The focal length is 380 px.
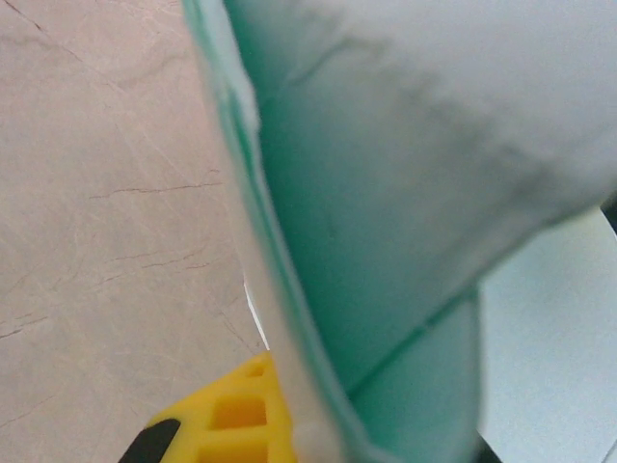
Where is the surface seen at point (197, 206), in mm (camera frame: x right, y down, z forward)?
(-49, -12, 174)

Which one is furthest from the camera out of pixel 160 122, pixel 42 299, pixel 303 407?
pixel 160 122

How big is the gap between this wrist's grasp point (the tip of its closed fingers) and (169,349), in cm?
8.8

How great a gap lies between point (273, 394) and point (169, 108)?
5.62 inches

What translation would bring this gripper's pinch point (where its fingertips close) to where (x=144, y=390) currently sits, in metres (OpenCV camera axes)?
(-0.064, 0.027, 0.057)

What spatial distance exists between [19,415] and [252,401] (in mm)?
102

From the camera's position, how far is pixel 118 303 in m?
0.146

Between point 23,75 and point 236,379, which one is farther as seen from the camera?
point 23,75

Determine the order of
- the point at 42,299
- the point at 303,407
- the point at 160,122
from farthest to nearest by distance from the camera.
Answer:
the point at 160,122, the point at 42,299, the point at 303,407

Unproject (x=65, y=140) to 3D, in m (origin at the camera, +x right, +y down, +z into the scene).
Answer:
(-0.089, -0.034, 0.140)

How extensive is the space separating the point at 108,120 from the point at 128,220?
0.135 feet

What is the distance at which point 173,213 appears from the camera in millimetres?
166

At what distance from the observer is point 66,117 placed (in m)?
0.141

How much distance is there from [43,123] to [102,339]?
0.268ft

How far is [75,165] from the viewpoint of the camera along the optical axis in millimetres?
141

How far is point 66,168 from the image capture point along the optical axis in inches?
5.47

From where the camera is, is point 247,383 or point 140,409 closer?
point 247,383

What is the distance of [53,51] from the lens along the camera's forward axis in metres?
0.141

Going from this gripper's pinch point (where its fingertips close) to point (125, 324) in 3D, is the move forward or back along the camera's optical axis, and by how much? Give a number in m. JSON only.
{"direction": "forward", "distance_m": 0.055}

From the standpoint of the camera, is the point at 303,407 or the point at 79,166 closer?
the point at 303,407

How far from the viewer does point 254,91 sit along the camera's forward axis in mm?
158

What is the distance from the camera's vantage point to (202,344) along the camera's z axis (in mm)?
169

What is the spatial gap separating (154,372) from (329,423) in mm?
115

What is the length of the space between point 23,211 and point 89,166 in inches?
1.10

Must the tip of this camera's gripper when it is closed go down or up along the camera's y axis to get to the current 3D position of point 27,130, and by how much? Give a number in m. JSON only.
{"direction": "up", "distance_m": 0.071}

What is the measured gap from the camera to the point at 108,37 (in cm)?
15.5

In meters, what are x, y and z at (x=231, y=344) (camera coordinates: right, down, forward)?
(-0.034, 0.053, 0.179)
